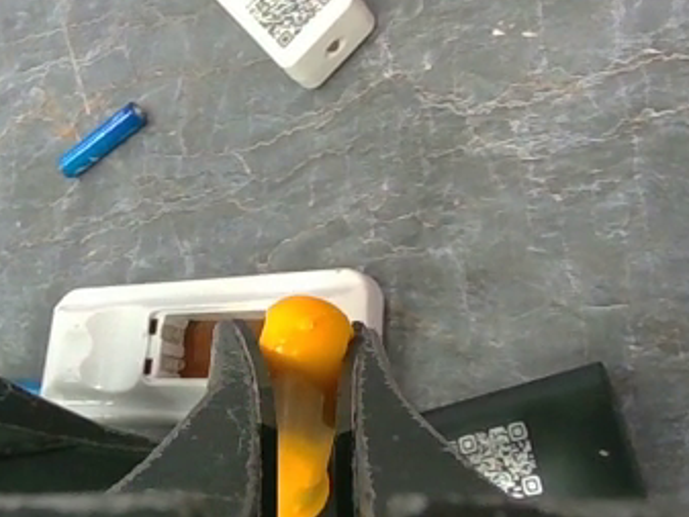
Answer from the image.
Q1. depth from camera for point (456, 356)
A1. 0.237 meters

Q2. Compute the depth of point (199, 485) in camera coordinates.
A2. 0.084 meters

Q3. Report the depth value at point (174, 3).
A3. 0.335 meters

